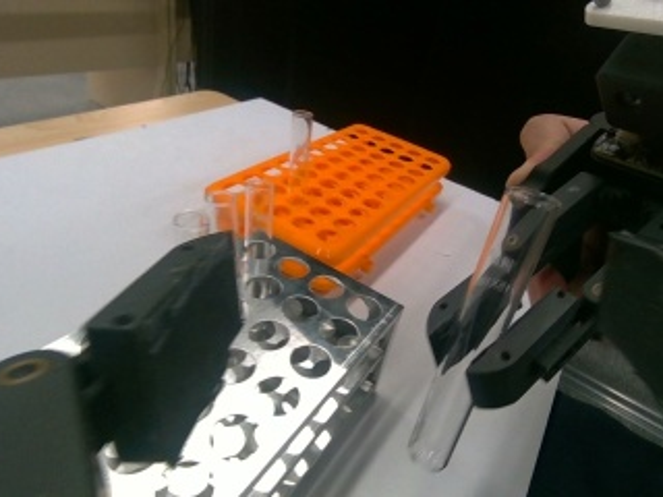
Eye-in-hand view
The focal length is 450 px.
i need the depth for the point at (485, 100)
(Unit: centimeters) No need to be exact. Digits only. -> 103
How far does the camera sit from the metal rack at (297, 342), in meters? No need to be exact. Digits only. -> 0.21
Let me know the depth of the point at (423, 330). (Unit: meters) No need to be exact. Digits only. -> 0.33
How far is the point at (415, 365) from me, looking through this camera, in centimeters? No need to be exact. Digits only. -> 30
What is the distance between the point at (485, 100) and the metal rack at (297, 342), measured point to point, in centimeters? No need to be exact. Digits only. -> 99
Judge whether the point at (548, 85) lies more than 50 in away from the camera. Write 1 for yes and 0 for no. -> 0
